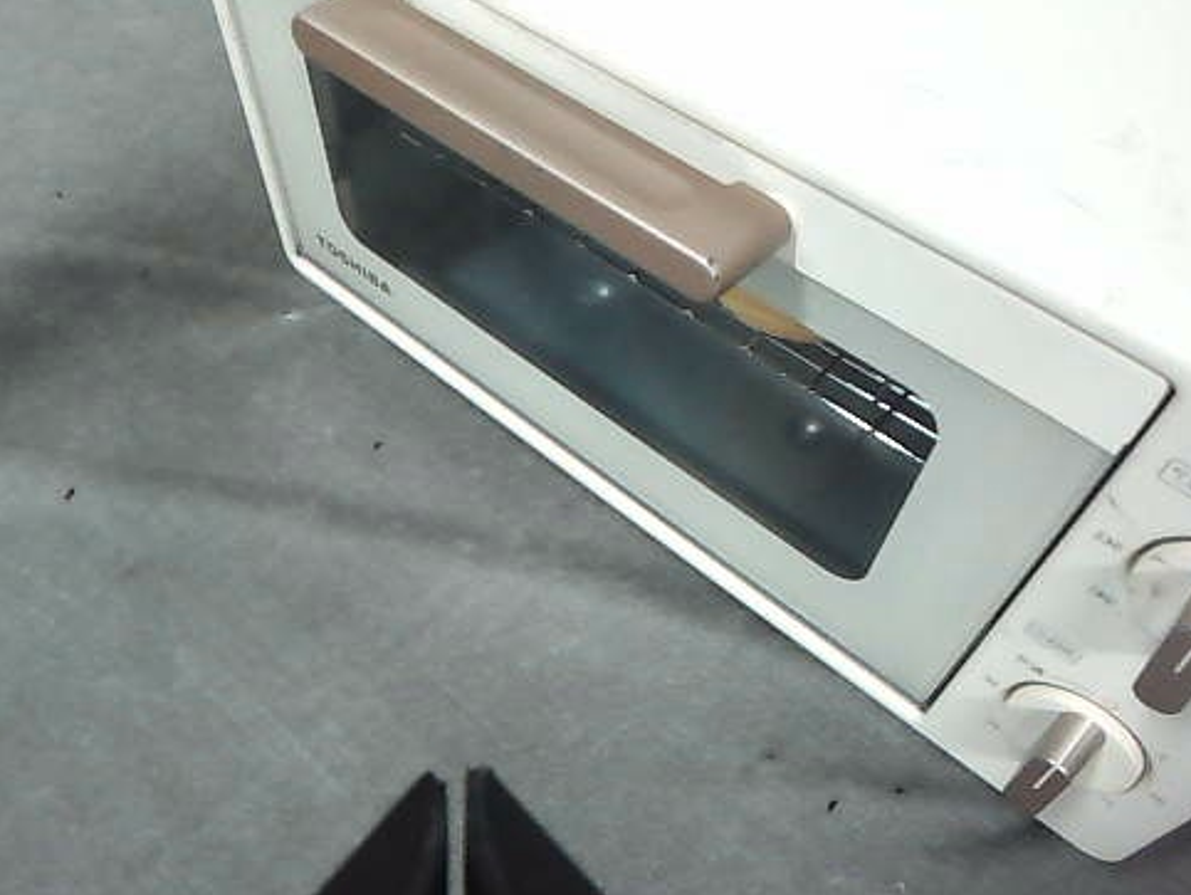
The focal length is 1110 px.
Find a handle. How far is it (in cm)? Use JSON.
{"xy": [695, 233], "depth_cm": 23.8}
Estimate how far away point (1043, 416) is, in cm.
23.2
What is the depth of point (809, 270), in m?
0.250
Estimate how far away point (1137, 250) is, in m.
0.209
